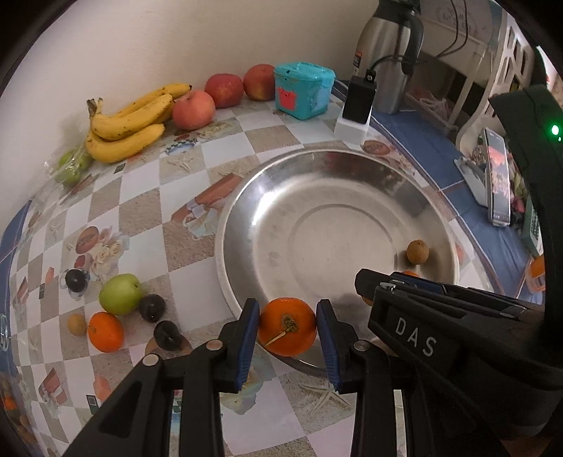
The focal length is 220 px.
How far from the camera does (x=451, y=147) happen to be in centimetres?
32.5

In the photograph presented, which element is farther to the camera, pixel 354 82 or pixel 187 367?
pixel 354 82

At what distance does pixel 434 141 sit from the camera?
12.75 inches

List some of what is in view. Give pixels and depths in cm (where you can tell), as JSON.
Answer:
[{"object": "small brown fruit", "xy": [77, 324]}, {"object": "kettle", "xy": [386, 63]}, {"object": "teal box", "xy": [303, 90], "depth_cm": 25.9}, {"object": "charger", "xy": [356, 105], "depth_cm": 24.3}, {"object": "green apple", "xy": [120, 294], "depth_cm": 14.6}, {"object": "steel bowl", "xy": [246, 225], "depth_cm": 20.1}]

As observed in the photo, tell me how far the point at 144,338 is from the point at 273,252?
6.02 inches

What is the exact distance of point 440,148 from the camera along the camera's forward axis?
31.5 centimetres

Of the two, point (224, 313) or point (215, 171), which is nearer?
point (224, 313)

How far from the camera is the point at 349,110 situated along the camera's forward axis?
0.835 feet

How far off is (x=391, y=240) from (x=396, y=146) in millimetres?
192

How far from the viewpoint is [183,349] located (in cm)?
16.0

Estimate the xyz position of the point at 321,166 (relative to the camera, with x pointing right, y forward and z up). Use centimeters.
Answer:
(4.2, 23.4, 9.3)

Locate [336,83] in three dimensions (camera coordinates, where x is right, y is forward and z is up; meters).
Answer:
(0.119, 0.383, 0.380)

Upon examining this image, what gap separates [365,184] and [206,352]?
239 mm

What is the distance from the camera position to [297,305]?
4.67 inches

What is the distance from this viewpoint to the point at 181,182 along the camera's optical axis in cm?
24.2

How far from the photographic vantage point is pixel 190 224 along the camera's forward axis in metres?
0.21

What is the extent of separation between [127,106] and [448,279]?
20.91 inches
